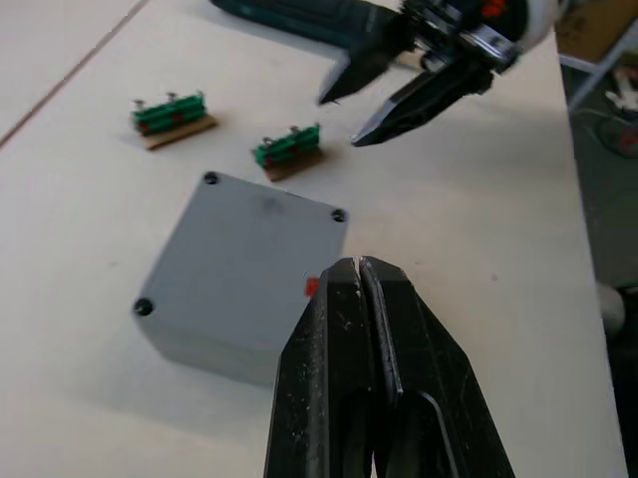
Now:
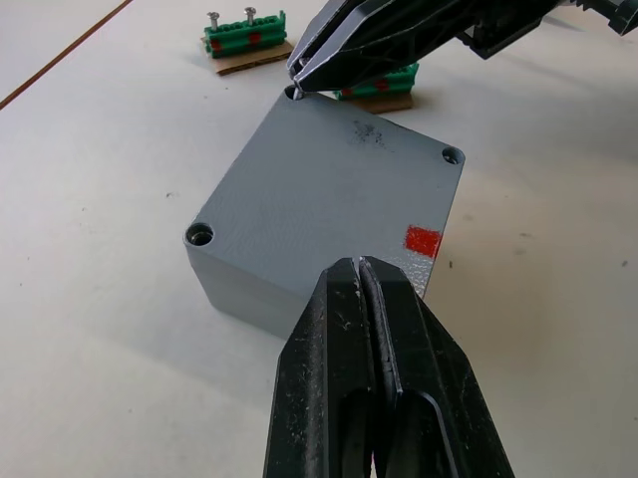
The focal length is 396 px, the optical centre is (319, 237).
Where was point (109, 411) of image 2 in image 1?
[76, 462]
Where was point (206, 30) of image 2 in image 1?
[135, 114]
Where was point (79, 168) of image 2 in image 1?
[28, 250]
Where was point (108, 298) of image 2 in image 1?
[67, 363]
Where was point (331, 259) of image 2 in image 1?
[245, 313]
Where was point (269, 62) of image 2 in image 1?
[194, 134]
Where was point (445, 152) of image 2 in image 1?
[334, 213]
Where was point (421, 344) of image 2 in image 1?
on the gripper
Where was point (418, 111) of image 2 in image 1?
[328, 163]
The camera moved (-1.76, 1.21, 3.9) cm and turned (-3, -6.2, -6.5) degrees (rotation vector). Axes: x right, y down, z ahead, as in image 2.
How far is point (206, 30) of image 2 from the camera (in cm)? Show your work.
In image 1: (135, 114)
Lens distortion: small
Corrected for the turn = (135, 114) rotated by (3, 6.2, 6.5) degrees = (197, 79)
Parallax in y = 79 − 30 = 49 px
Pixels from centre = 79 − 237 = -158 px
Depth = (focal length × move down − pixels from centre × move ahead) ÷ parallax = (396 × 1.21 − (-158) × 3.9) ÷ 49 = (479.16 − (-616.2)) ÷ 49 = 1095.36 ÷ 49 = 22.4 cm
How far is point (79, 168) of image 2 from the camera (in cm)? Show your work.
In image 1: (28, 250)
Lens distortion: small
Corrected for the turn = (28, 250) rotated by (3, 6.2, 6.5) degrees = (90, 201)
Parallax in y = 201 − 168 = 33 px
Pixels from centre = 201 − 237 = -36 px
Depth = (focal length × move down − pixels from centre × move ahead) ÷ parallax = (396 × 1.21 − (-36) × 3.9) ÷ 33 = (479.16 − (-140.4)) ÷ 33 = 619.56 ÷ 33 = 18.8 cm
